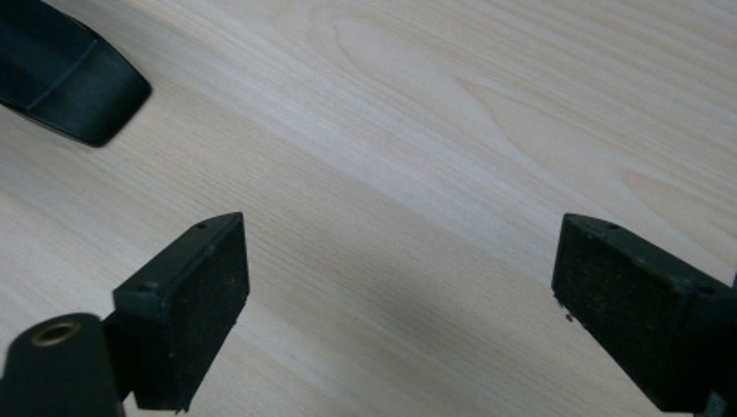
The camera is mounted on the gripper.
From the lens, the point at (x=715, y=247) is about 6.3in away.
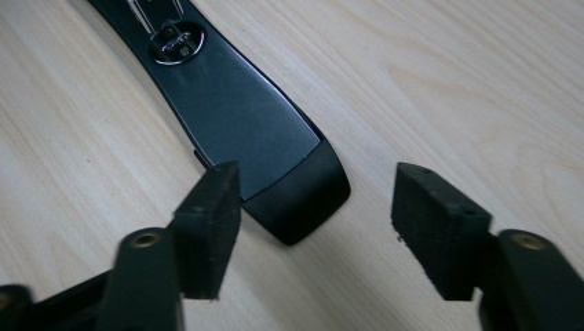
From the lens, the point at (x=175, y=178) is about 5.5in away.
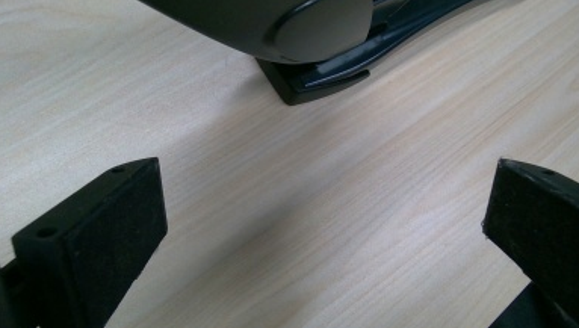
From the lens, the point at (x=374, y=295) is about 6.1in away.
